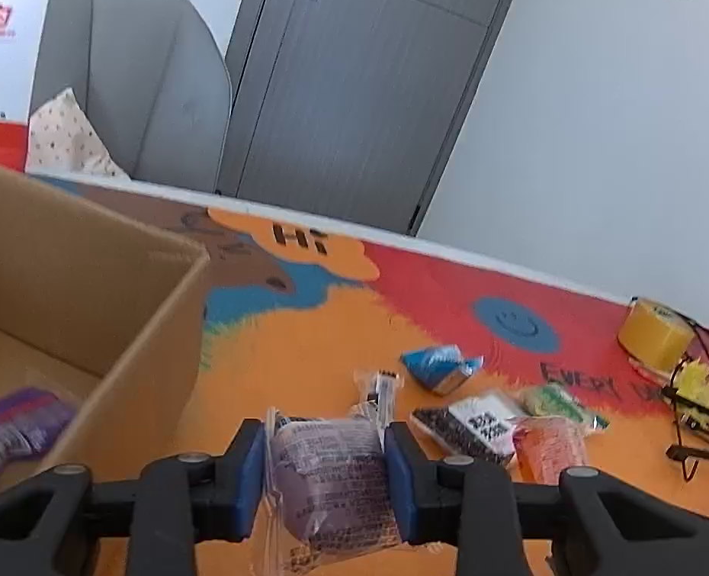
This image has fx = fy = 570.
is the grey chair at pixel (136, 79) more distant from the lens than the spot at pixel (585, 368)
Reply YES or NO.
YES.

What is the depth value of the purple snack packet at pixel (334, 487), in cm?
12.4 centimetres.

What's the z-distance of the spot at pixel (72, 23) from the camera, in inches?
29.3 inches.

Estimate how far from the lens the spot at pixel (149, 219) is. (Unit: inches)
18.1 inches.

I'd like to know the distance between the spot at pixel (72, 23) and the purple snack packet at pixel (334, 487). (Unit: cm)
89.0 centimetres.

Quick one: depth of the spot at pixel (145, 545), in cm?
6.9 centimetres.

